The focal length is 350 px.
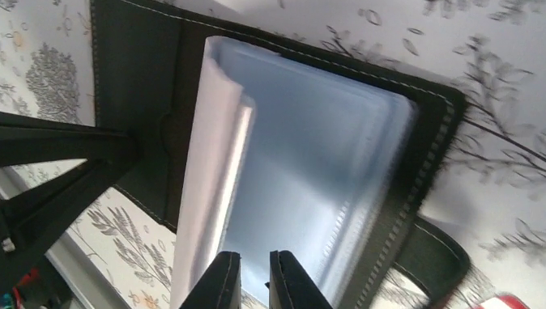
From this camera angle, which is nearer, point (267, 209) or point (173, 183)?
point (267, 209)

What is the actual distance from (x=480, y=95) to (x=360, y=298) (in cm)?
8.3

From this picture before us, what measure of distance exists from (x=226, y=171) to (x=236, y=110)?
0.90 inches

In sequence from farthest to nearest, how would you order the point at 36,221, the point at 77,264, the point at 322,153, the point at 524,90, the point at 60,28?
1. the point at 77,264
2. the point at 60,28
3. the point at 36,221
4. the point at 322,153
5. the point at 524,90

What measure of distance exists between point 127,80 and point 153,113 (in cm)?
2.1

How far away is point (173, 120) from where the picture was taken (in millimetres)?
146

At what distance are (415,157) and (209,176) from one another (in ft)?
0.23

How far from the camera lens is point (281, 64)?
112 millimetres

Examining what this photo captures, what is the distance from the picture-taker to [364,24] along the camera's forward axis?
0.11 m

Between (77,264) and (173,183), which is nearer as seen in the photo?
(173,183)

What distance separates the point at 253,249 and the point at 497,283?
0.08m

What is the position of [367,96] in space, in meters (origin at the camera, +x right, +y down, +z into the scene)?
(0.028, -0.017, 0.106)

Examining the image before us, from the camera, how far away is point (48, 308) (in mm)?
262

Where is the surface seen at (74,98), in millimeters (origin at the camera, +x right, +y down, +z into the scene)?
(-113, -32, 189)

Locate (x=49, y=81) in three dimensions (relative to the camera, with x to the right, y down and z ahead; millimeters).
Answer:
(-133, -44, 197)

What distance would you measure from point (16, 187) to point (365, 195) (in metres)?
0.28

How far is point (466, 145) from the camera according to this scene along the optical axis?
0.10 metres

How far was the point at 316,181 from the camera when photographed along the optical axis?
0.12 metres

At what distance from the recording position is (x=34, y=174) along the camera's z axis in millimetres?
241

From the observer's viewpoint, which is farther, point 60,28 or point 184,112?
point 60,28

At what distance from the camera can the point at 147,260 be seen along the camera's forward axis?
0.20 metres

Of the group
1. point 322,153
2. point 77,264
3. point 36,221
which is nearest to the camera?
point 322,153

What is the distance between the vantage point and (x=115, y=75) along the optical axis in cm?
15.9
